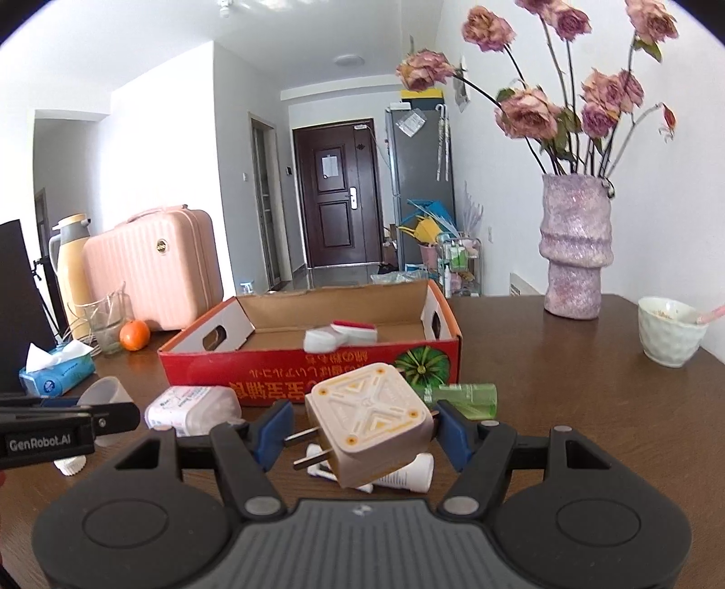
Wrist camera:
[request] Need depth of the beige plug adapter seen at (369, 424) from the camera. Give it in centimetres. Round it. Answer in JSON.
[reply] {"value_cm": 12}
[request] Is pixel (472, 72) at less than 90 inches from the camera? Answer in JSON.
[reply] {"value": true}
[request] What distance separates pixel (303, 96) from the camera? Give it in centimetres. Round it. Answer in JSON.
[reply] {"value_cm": 379}
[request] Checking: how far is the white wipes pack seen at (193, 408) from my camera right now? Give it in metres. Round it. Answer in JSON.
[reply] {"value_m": 0.27}
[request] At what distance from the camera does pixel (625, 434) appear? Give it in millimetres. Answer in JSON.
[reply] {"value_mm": 230}
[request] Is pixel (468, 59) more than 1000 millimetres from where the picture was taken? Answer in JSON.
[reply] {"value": true}
